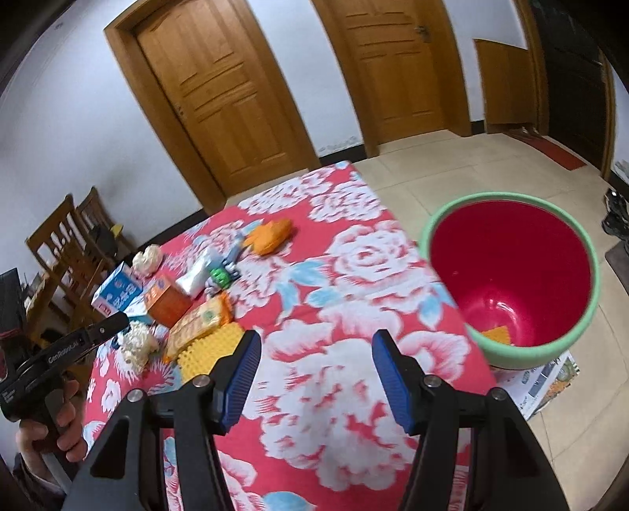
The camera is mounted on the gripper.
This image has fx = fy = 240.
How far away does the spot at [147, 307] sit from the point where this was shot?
Around 247 millimeters
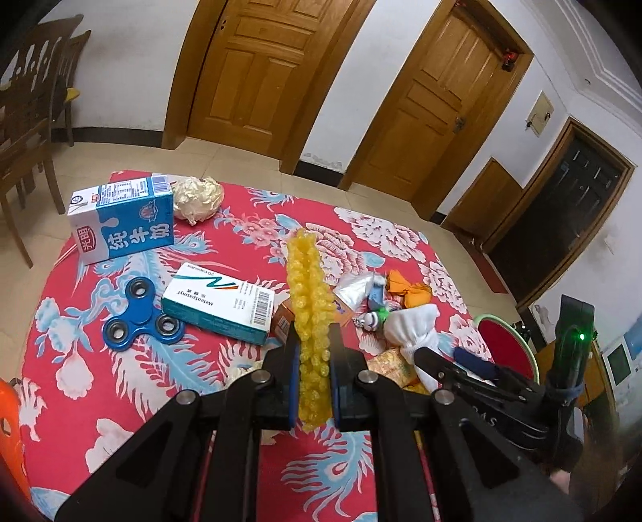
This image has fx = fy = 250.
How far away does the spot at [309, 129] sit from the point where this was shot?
Around 1441 millimeters
